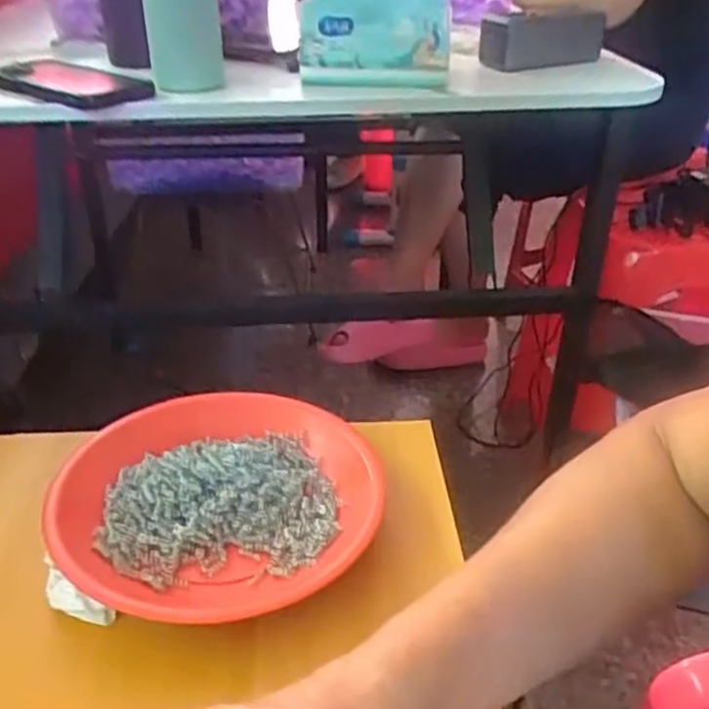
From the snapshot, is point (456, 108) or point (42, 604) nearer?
point (42, 604)

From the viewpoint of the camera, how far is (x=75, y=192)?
139.5 centimetres

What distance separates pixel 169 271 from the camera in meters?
1.735

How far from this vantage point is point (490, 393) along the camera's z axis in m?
1.370

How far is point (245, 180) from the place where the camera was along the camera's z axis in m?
1.547

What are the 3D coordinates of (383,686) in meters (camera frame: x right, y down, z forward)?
(0.011, 0.122, 0.274)

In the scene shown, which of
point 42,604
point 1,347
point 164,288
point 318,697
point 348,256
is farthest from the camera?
point 348,256

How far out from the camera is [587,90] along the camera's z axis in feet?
2.330

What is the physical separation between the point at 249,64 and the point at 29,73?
22.0 cm

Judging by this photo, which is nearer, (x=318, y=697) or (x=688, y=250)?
(x=318, y=697)

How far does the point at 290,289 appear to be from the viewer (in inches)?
82.99

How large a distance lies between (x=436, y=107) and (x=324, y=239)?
1332mm

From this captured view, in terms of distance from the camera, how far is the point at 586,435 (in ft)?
2.924

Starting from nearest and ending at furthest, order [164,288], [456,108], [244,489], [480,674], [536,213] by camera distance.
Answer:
[480,674], [244,489], [456,108], [536,213], [164,288]

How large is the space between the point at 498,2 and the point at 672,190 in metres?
0.347

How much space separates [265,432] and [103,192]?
1118mm

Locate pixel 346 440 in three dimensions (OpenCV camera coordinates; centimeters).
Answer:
(-0.6, 5.7, 49.3)

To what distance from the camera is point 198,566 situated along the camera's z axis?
423 millimetres

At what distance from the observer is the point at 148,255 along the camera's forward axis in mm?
1686

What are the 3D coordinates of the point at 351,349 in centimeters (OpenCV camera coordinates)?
(-0.6, -0.9, 129.3)

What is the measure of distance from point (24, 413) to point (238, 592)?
1136 millimetres

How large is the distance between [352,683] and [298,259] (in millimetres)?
1799

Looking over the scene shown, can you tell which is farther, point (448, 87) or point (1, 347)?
point (1, 347)
